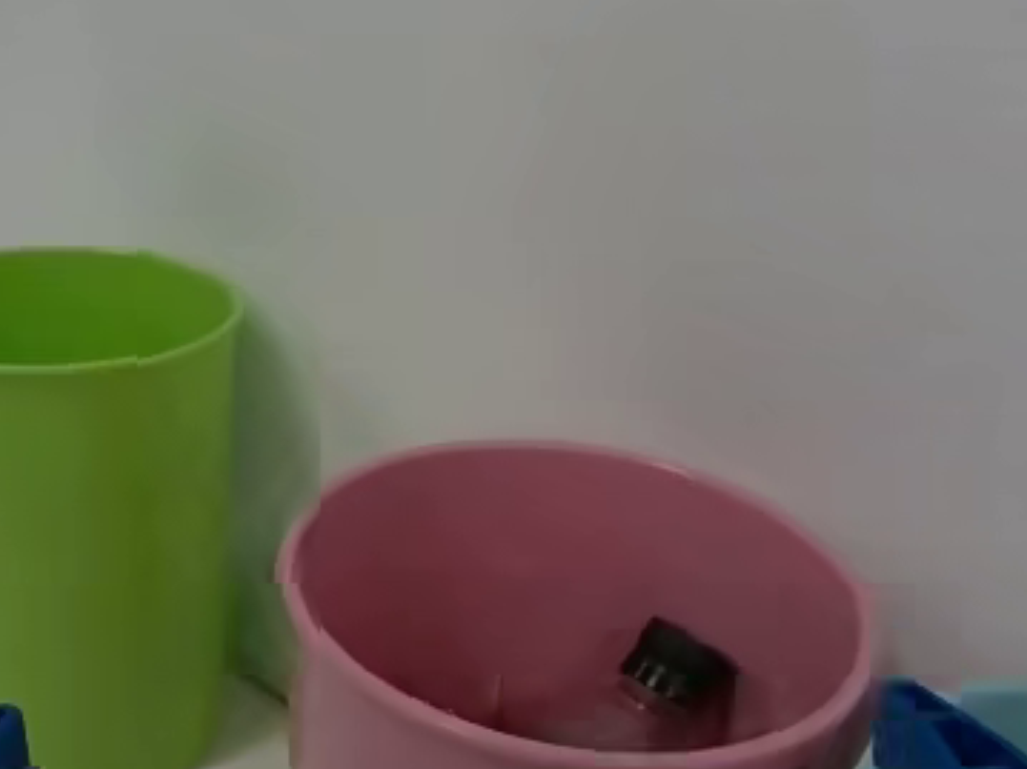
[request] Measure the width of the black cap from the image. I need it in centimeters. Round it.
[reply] Looks like 2 centimeters.
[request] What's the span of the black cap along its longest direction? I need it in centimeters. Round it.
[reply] around 3 centimeters
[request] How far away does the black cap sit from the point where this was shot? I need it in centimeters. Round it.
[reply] The depth is 39 centimeters.
